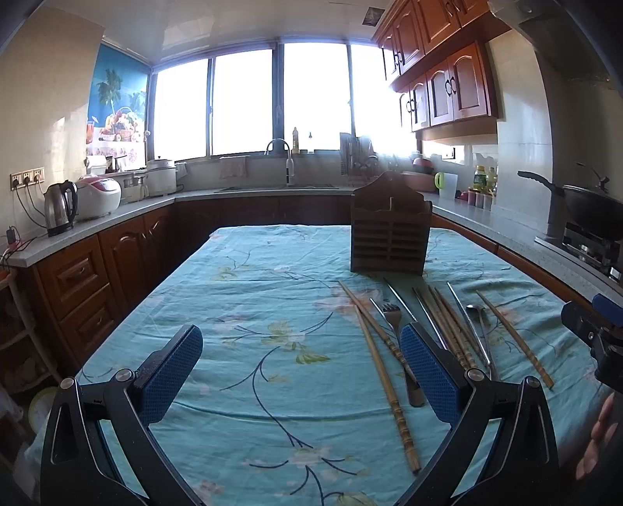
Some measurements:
**Is point 249,395 less than 10 cm away from where the picture was taken? True or false?**
False.

**What is the distance between point 209,354 and point 394,361, measured point to point?**
Around 19.7 cm.

**Compute the depth of point 394,361 in camera coordinates.**
Around 22.0 cm.

**Which one is more distant from the lens: point 411,298 or point 209,354?**
Point 411,298.

**How far away from the viewer does point 366,383 sit?**
Around 19.5 cm.

**Give the depth of point 256,304 relative to the camera.**
Around 33.4 cm.

